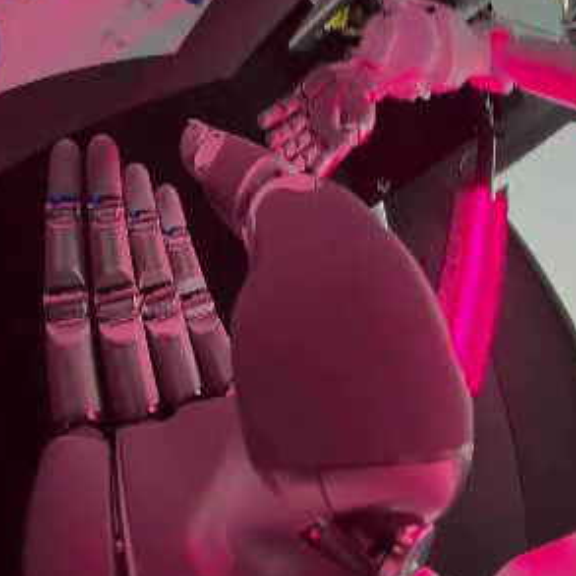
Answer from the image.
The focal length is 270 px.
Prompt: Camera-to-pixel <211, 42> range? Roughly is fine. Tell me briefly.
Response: About 37 cm from the camera.

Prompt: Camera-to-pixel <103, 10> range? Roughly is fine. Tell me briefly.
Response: About 13 cm from the camera.

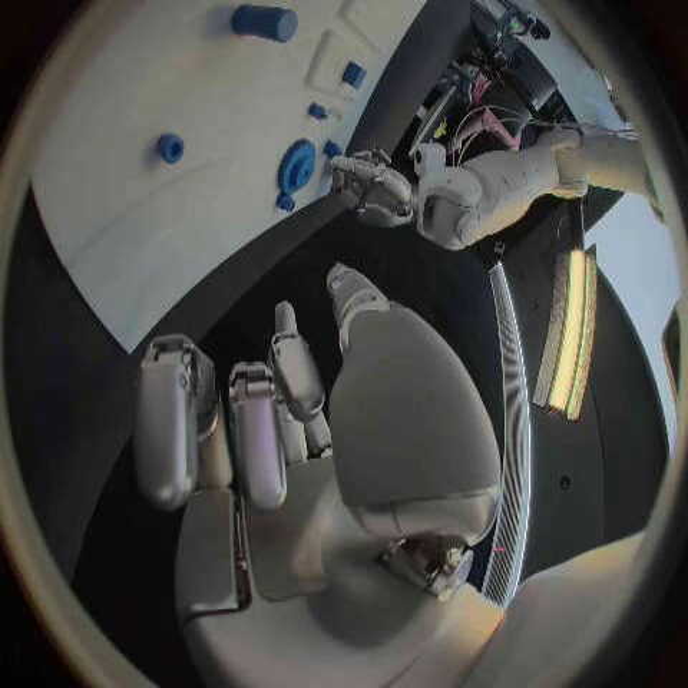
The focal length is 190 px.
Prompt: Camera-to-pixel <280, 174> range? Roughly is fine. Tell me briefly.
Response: About 19 cm from the camera.

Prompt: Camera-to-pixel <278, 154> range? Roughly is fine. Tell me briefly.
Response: About 17 cm from the camera.

